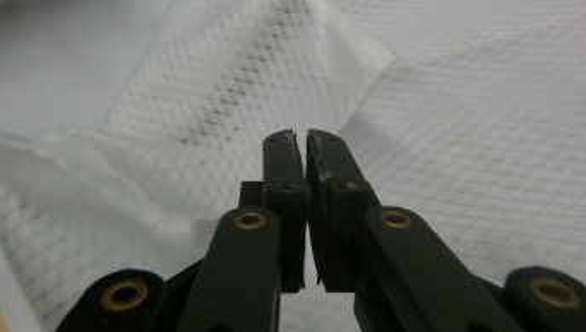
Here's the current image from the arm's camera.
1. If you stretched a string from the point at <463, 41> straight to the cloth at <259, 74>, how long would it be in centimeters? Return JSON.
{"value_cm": 11.4}
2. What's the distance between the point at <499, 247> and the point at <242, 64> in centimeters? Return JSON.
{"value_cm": 15.9}
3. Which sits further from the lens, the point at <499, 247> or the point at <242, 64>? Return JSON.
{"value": "point at <242, 64>"}
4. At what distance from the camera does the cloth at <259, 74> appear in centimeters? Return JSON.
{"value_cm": 21.4}
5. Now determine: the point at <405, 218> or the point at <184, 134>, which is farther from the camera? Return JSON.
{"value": "point at <184, 134>"}
